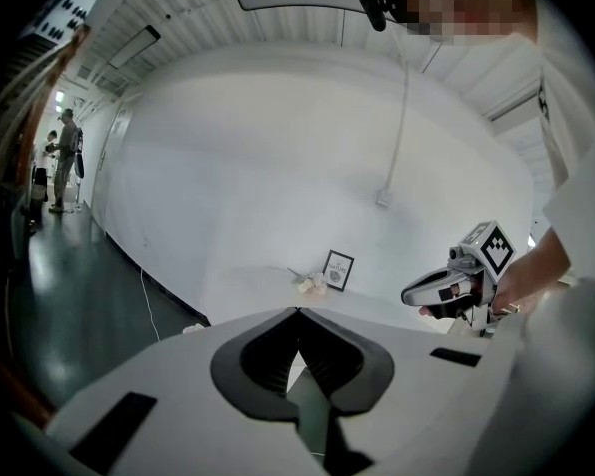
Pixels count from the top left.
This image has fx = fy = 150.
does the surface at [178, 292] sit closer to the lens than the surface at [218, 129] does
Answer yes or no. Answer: no
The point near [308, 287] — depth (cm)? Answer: The camera's distance to the point near [308, 287] comes out to 67.4 cm.
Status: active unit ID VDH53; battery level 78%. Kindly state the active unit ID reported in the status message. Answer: The unit ID is VDH53.
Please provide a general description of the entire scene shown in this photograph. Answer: The photograph is a wide-angle view of an indoor space with a white wall, a ribbed white ceiling and a dark floor, with black gripper jaws in the foreground. A small framed picture stands against the wall beside a pale object, and a person on the right is holding a device bearing a black-and-white square marker. Other people are standing in the background on the left.
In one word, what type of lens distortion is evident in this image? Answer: Fisheye
